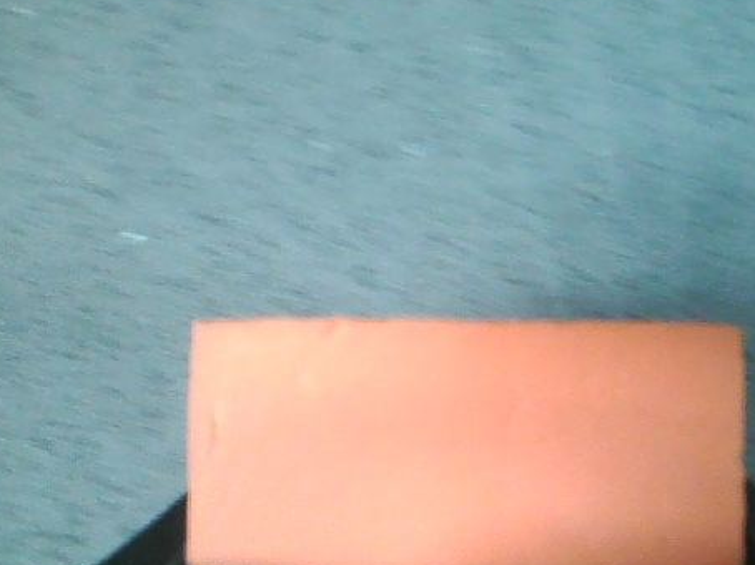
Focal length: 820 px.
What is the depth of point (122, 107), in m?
0.263
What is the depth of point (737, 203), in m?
0.224
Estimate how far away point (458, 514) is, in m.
0.082
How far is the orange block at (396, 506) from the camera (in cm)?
8.3
